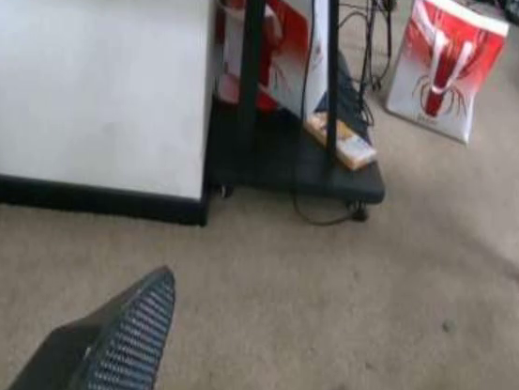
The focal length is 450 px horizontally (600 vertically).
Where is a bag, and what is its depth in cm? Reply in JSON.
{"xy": [451, 47], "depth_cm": 140.1}
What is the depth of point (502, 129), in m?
1.69
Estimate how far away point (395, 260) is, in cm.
105.6
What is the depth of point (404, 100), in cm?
151.7
